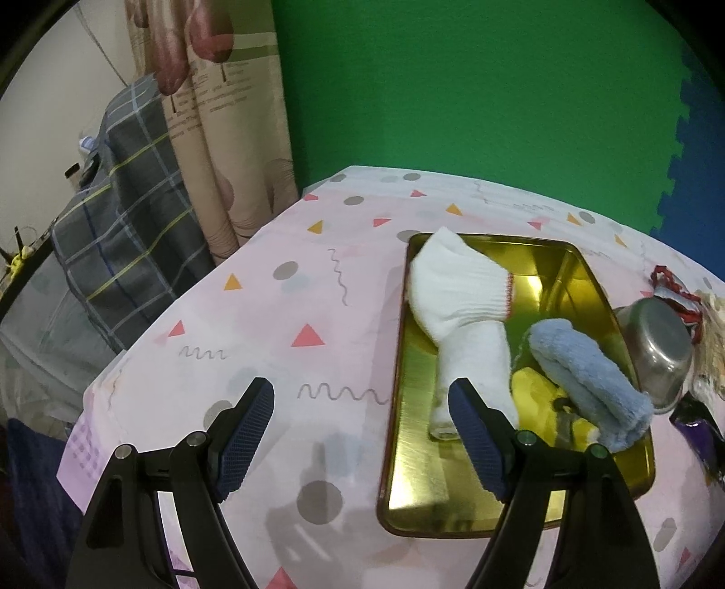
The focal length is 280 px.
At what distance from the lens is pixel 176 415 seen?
19.8 cm

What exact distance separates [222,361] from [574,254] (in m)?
0.349

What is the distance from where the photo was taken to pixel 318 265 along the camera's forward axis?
0.310m

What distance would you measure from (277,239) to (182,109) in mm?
283

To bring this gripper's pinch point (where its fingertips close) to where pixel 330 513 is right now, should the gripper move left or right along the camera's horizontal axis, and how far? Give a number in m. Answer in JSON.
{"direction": "left", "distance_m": 0.019}

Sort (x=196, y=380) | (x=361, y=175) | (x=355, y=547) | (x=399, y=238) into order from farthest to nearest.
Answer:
(x=361, y=175) → (x=399, y=238) → (x=196, y=380) → (x=355, y=547)

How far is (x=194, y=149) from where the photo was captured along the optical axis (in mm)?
336

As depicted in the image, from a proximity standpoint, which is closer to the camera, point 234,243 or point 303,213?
point 303,213

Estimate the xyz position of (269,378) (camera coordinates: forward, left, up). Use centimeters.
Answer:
(21.8, 7.5, -5.8)

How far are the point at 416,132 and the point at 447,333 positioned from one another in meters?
0.401

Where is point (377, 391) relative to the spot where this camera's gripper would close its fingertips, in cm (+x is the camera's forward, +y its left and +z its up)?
(6.9, -1.3, -2.7)

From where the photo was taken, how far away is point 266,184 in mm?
477

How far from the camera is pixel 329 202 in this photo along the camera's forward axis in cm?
41.9

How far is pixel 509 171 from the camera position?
377mm

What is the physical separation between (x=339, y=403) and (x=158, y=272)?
1.881 ft

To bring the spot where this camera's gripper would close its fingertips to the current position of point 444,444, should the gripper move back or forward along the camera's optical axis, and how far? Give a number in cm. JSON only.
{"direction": "forward", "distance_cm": 3.3}

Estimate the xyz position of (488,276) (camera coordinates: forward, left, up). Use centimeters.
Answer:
(20.9, -10.4, 2.6)

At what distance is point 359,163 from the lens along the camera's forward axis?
52.7cm

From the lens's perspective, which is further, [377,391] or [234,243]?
[234,243]

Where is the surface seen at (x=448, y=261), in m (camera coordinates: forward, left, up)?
(0.222, -0.073, 0.039)

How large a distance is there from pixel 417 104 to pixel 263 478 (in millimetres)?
546

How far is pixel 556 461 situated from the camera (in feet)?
0.195

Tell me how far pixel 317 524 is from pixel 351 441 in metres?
0.064

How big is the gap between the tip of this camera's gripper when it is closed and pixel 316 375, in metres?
0.093

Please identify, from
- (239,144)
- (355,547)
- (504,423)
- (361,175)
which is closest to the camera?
(504,423)

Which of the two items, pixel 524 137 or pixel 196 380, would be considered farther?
pixel 524 137

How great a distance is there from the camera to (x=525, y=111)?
0.294m
